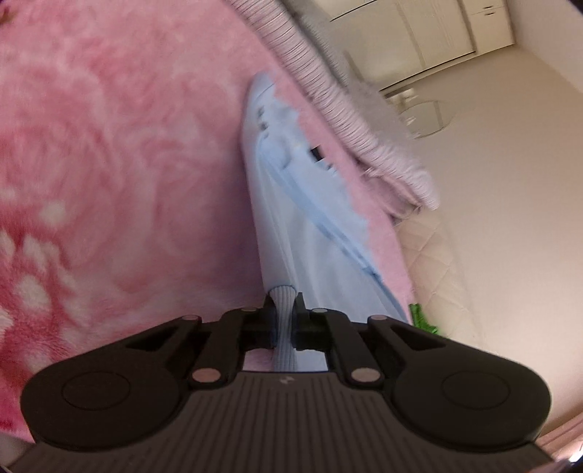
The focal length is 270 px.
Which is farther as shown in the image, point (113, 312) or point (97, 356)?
point (113, 312)

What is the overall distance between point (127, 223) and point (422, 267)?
51.38 inches

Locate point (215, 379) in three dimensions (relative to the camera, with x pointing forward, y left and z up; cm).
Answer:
(5.9, 1.8, -3.5)

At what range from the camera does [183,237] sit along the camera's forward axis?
0.179 metres

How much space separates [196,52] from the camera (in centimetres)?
29.7

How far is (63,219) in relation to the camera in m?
0.104

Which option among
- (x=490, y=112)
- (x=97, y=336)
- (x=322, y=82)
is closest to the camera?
(x=97, y=336)

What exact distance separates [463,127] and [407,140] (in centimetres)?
87.6

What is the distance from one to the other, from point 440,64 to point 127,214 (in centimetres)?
258.3

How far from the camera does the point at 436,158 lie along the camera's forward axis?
1564 millimetres

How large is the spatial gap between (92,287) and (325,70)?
839mm

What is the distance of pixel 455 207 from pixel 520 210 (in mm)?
434

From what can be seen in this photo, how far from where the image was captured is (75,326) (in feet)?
0.309

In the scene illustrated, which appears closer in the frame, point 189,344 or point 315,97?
point 189,344

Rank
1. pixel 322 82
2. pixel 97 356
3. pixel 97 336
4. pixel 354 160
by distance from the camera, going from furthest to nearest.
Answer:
1. pixel 354 160
2. pixel 322 82
3. pixel 97 336
4. pixel 97 356

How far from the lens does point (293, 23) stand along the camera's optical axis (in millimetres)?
602

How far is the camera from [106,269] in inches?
4.78

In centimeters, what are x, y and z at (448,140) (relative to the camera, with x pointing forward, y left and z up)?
(154.6, -109.3, 66.4)

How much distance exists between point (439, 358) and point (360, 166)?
3.451 ft

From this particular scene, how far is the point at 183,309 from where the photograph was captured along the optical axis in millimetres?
156

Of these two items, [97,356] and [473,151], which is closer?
[97,356]

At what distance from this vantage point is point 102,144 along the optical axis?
0.454 feet

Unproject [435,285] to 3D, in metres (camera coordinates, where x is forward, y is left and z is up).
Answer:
(1.141, -0.695, -0.224)
